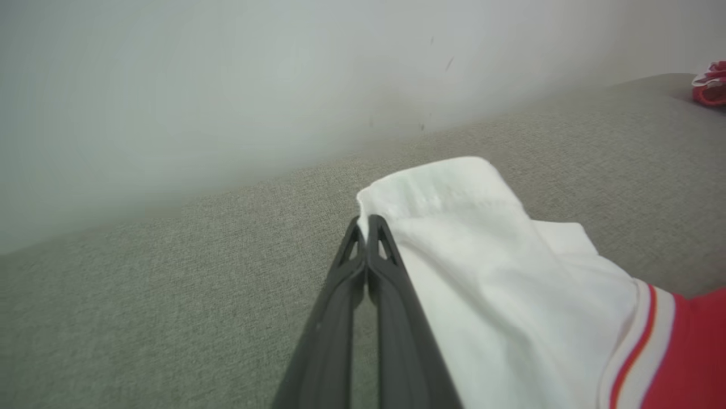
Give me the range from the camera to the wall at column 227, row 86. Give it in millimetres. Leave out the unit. 282
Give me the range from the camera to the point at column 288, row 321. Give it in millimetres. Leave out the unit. 136
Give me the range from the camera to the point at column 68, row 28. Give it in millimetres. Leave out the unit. 205
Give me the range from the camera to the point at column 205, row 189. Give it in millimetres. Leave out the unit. 345
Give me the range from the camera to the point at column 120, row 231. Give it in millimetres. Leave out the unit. 184
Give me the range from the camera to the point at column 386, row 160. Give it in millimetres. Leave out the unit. 240
